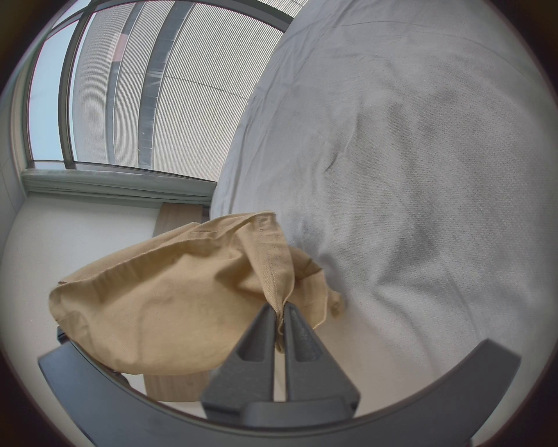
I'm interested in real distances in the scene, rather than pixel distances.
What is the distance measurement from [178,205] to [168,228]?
272 millimetres

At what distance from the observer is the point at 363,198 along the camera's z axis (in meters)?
0.147

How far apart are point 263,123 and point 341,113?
0.347 m

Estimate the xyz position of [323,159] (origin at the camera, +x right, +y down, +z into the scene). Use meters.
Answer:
(0.064, -0.091, 0.201)

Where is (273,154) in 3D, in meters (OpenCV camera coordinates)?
(-0.013, -0.167, 0.343)

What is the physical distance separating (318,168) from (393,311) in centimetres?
19.7

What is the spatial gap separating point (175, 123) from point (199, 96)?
0.271 m

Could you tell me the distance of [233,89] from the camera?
806 mm

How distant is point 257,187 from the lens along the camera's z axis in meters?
0.402

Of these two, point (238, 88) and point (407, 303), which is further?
point (238, 88)

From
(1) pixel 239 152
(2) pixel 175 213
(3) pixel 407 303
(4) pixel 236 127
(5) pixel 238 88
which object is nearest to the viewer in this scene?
(3) pixel 407 303

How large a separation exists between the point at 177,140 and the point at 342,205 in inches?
52.61

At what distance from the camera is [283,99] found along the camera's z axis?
337mm

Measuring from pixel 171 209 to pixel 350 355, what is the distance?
1.530 meters

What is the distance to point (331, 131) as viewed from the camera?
0.623 feet

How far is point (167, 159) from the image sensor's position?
1.041 m

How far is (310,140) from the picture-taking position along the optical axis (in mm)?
229

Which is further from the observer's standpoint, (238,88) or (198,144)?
(198,144)

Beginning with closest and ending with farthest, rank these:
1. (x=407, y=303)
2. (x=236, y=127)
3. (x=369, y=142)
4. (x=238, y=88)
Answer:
1. (x=407, y=303)
2. (x=369, y=142)
3. (x=238, y=88)
4. (x=236, y=127)

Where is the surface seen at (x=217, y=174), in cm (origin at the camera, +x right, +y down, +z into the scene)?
(-56.1, -44.6, 127.7)

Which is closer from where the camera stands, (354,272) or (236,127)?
(354,272)

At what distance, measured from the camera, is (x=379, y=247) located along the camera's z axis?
128 mm

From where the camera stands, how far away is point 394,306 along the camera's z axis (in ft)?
0.346
